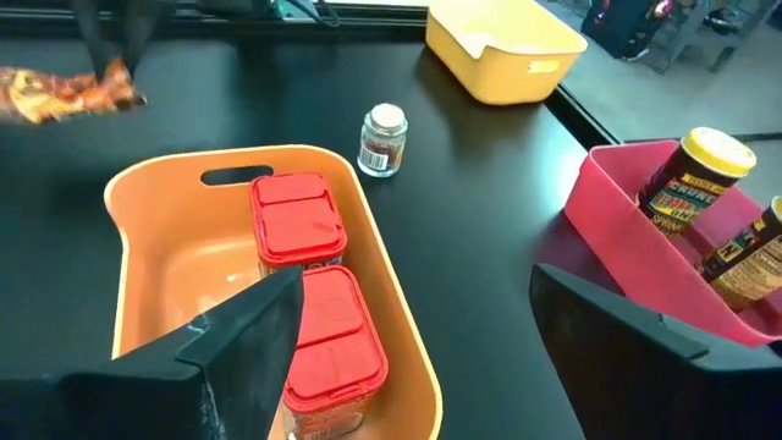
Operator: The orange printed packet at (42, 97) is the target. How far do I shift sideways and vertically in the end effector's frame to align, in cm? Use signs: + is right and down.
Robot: -27.0, -3.8
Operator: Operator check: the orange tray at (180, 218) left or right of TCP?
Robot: left
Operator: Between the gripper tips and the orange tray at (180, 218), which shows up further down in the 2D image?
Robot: the gripper tips
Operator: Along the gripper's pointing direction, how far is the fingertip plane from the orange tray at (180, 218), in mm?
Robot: 152
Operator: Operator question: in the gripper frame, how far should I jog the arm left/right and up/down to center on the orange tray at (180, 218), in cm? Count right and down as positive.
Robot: -15.0, 3.7
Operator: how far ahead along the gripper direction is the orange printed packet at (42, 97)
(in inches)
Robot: 8.3
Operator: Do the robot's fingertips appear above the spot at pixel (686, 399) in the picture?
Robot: yes
